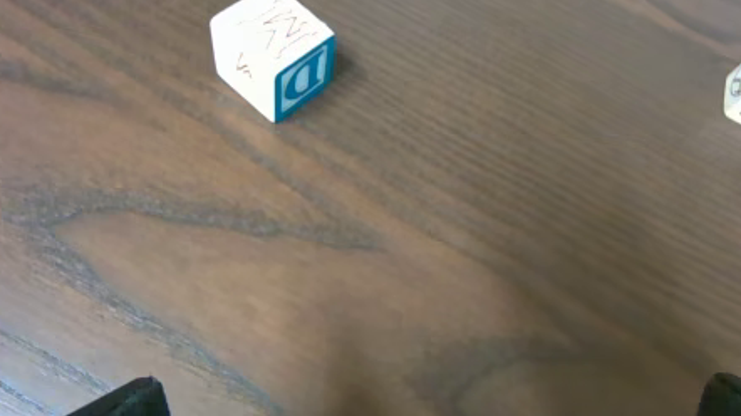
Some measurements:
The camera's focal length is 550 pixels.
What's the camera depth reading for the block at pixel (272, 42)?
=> about 0.177 m
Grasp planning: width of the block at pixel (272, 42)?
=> about 0.042 m
